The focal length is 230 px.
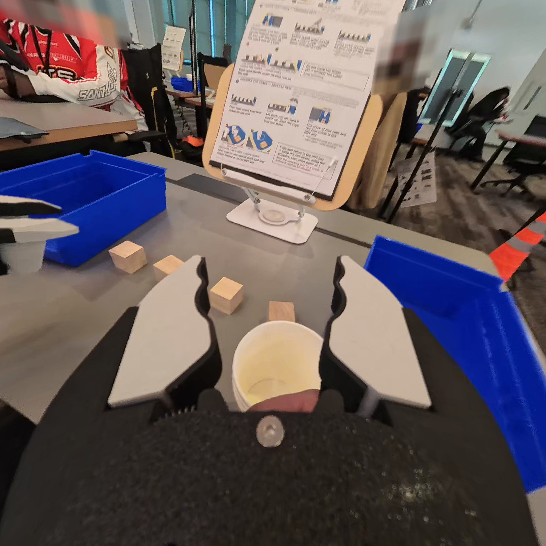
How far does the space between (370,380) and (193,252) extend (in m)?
0.48

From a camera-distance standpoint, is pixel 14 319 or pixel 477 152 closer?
pixel 14 319

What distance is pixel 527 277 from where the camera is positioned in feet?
6.29

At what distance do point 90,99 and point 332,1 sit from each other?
1070mm

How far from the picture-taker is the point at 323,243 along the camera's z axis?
58.4 cm

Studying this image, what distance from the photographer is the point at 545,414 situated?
229mm

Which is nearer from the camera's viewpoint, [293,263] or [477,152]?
[293,263]

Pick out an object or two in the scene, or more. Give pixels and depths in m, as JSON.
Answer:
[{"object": "seated person", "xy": [74, 68], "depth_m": 0.984}]

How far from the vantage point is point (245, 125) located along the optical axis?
48.5 cm

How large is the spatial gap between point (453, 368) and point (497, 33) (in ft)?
22.36

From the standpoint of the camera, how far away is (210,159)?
513mm

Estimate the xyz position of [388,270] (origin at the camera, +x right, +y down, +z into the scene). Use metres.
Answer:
(0.233, -0.005, 0.460)

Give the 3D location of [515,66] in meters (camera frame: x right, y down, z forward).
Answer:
(4.300, -3.656, 4.053)

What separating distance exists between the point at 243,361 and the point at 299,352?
54mm

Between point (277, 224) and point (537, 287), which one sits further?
point (537, 287)

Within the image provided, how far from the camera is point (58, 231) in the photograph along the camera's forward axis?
0.25 meters

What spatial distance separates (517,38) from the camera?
3878 millimetres

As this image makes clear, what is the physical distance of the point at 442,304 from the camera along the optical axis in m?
0.44
